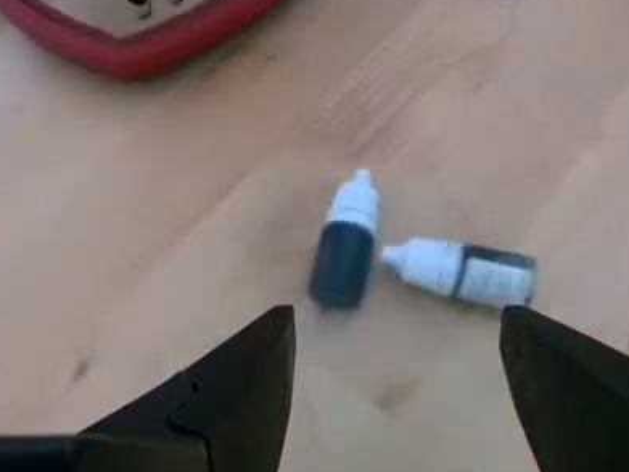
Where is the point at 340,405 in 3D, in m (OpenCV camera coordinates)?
(0.008, 0.053, 0.162)

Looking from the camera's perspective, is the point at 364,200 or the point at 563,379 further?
the point at 364,200

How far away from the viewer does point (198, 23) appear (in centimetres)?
19.4

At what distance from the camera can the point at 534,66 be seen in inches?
8.37

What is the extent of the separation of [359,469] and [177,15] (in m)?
0.166

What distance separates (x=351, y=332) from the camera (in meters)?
0.171

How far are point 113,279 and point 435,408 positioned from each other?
0.116 m

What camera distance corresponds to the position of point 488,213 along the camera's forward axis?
186 mm

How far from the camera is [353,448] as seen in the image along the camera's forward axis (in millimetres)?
157

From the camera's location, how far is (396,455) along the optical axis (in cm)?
15.5

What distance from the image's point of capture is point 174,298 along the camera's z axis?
0.589ft

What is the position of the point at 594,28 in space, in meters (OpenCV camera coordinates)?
(0.124, -0.092, 0.220)

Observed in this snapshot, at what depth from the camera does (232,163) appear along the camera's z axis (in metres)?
0.200

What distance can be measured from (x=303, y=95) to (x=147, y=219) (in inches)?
3.08

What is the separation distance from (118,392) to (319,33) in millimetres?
162

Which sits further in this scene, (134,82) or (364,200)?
(134,82)

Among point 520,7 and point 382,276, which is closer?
point 382,276

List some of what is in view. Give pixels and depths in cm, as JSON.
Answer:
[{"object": "dark label", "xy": [341, 266], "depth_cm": 16.5}]
